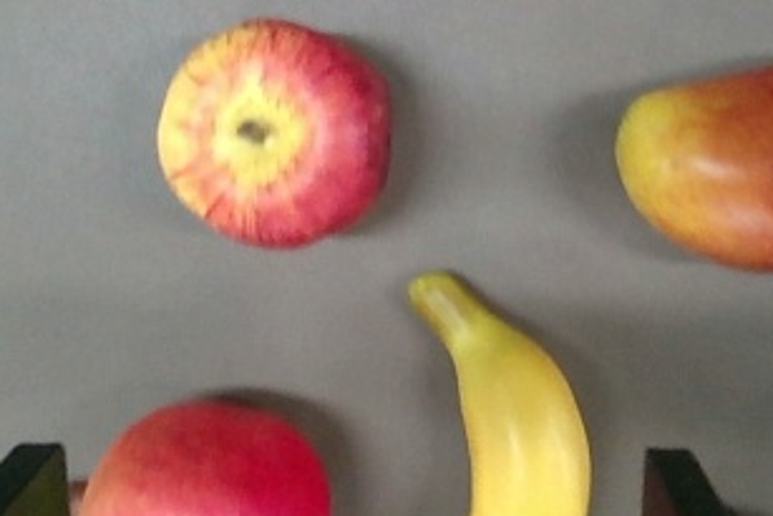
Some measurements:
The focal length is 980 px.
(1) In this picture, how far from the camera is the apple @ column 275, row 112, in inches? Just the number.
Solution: 11.1
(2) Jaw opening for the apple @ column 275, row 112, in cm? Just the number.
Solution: 6.8
